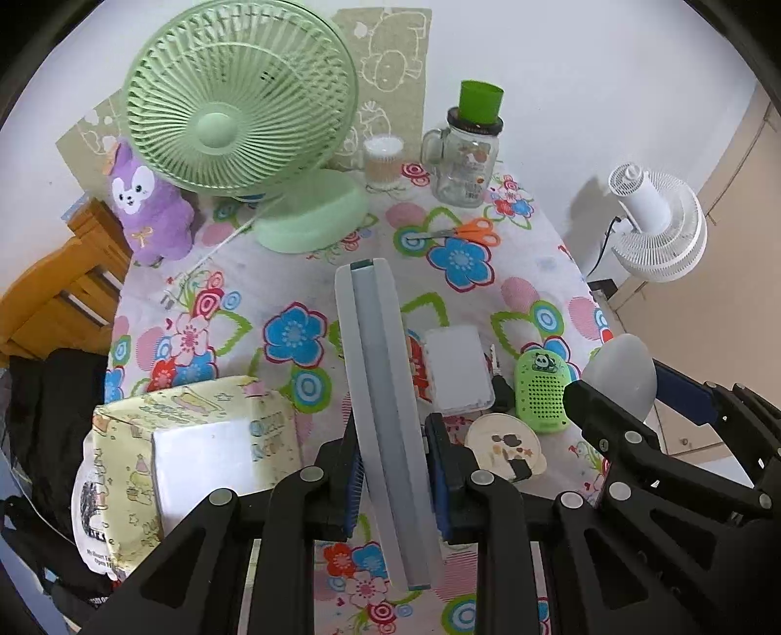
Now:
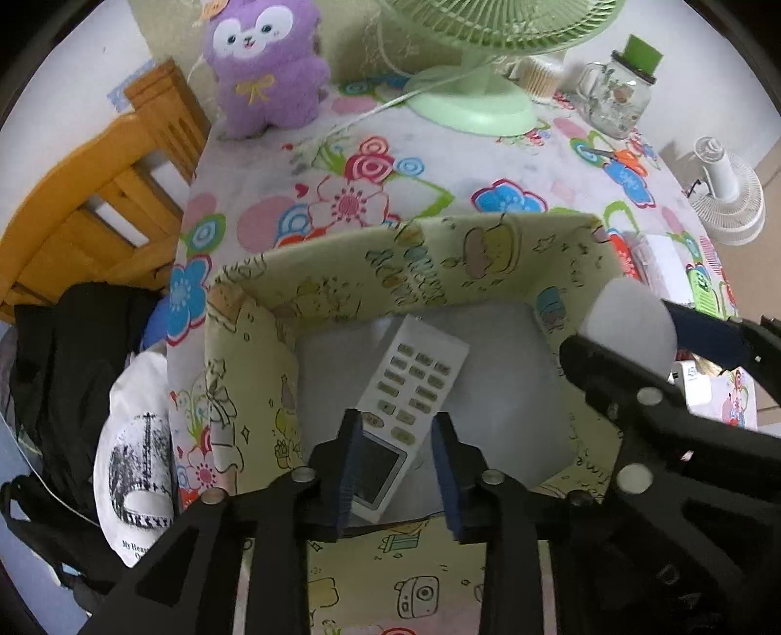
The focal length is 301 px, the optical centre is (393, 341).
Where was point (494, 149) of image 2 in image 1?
[301, 268]
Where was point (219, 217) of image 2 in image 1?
[128, 338]
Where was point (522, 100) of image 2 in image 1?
[351, 200]
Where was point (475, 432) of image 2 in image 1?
hidden
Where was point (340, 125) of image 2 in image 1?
[201, 259]
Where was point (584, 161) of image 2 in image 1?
[402, 254]
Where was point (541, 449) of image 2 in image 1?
hidden
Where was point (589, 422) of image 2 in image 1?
hidden
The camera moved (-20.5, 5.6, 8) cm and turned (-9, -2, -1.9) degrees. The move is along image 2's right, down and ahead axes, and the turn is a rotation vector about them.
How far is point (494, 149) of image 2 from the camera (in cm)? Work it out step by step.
Match in image 1: (301, 268)
Lens distortion: too large to triangulate
Depth ≈ 25.9 cm
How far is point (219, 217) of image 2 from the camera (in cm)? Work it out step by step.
Match in image 1: (128, 338)
Lens distortion: too large to triangulate
Depth ≈ 24.0 cm
